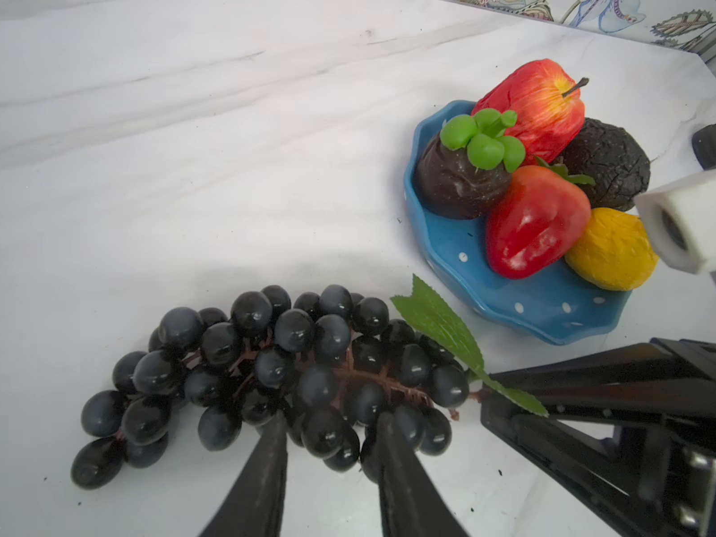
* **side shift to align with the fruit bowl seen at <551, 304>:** right: 0.159 m
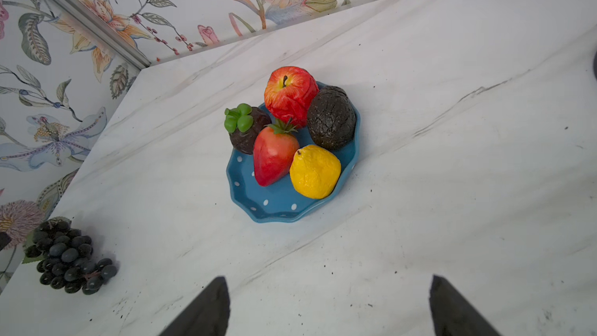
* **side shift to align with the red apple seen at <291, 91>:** left: 0.048 m
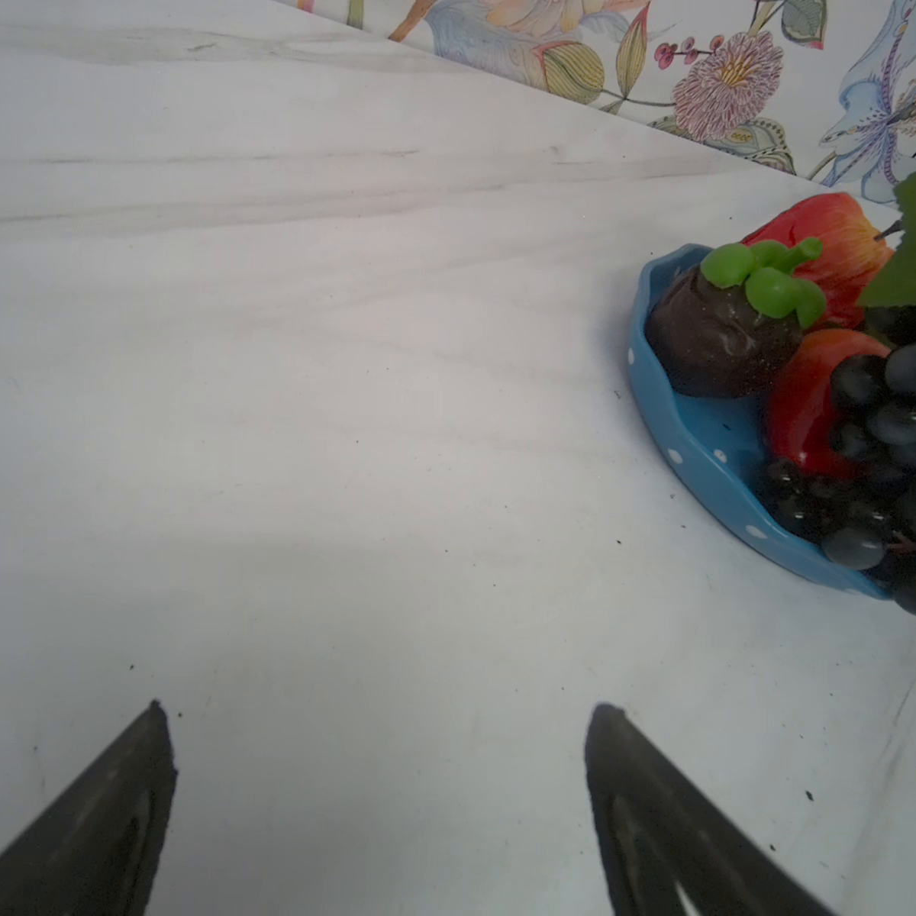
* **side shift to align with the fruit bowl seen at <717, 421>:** right: 0.161 m
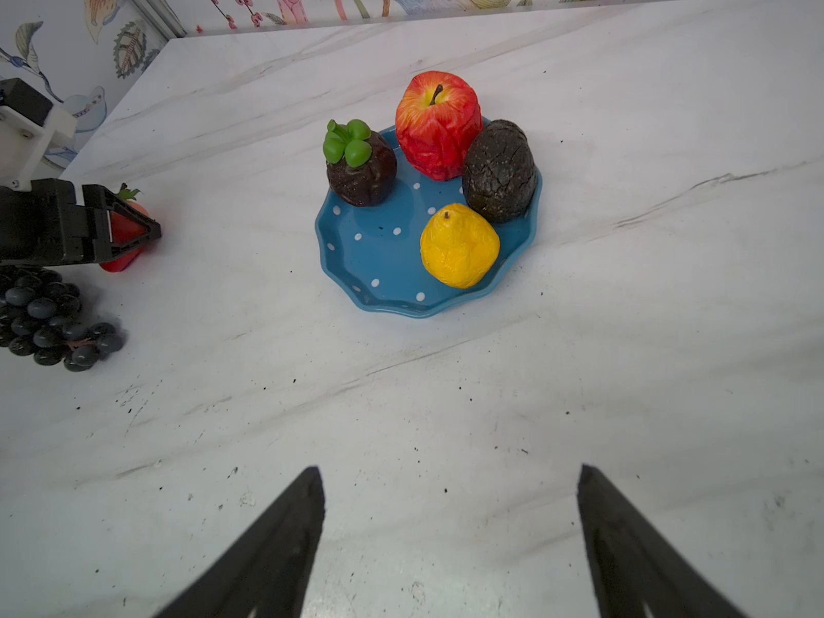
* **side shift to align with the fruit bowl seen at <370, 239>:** left: 0.074 m
